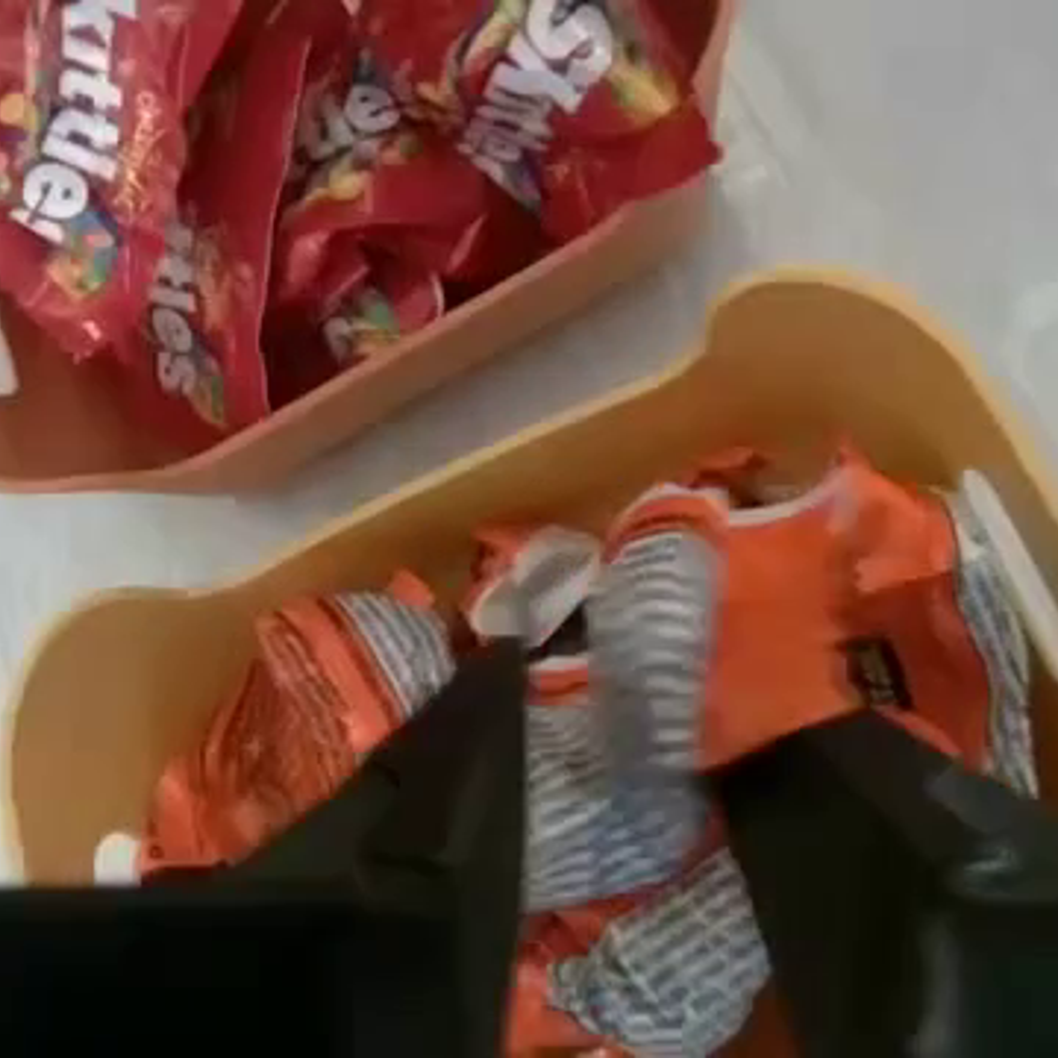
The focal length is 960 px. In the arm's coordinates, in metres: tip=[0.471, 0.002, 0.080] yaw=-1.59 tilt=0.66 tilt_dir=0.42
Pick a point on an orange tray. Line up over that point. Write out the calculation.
Orange tray: at (48, 439)
Spot straight below the gripper: (722, 716)
Gap right in the image ≈ -0.116 m
Gap up in the image ≈ 0.049 m
Image right, in the arm's axes = (cos(yaw), sin(yaw)) = (cos(-1.59), sin(-1.59)) = (-0.019, -1.000)
Image up, in the arm's axes = (-sin(yaw), cos(yaw)) = (1.000, -0.019)
Move = gap right * image right + gap up * image up = -0.116 * (-0.019, -1.000) + 0.049 * (1.000, -0.019) = (0.051, 0.115) m
Goal = tip + move = (0.471, 0.002) + (0.051, 0.115) = (0.522, 0.117) m
Distance to move = sqrt(0.051^2 + 0.115^2) = 0.126 m
Lined up to begin with (within 0.02 m)? 0.126 >= 0.02, so no
